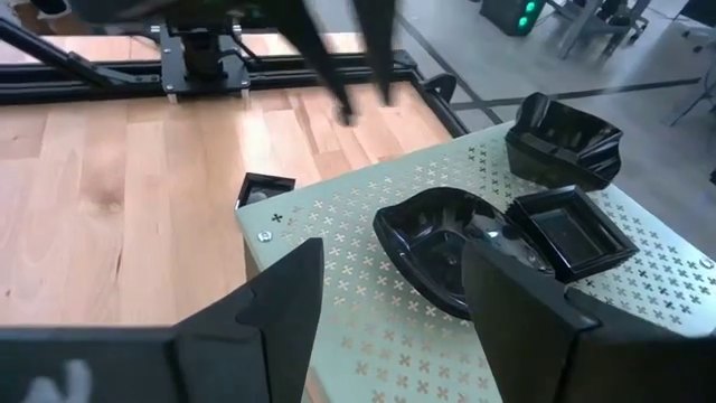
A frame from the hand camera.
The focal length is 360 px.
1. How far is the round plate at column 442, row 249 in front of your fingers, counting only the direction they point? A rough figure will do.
about 11 centimeters
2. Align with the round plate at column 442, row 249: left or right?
right
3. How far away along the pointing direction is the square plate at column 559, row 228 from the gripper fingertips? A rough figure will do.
about 14 centimeters
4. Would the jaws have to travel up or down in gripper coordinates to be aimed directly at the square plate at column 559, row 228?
down
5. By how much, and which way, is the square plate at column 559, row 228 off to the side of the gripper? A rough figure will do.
right by 14 centimeters
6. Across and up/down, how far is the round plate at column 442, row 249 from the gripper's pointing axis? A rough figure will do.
right by 4 centimeters; down by 6 centimeters
